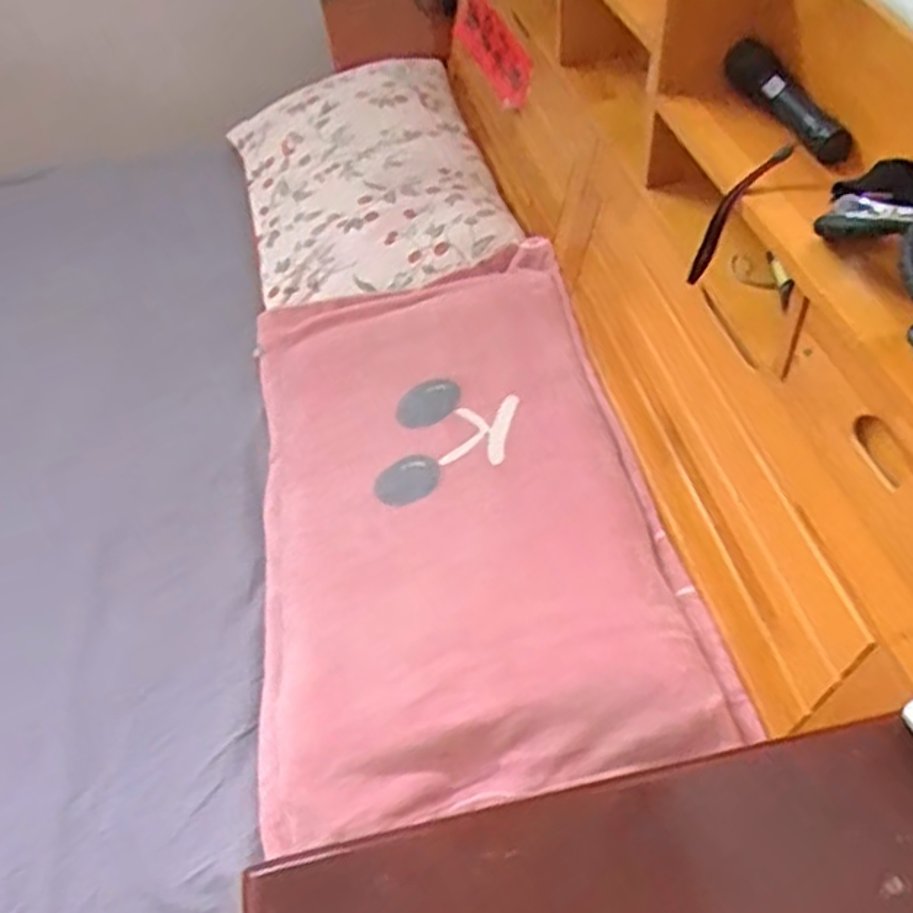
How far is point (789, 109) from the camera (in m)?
0.774
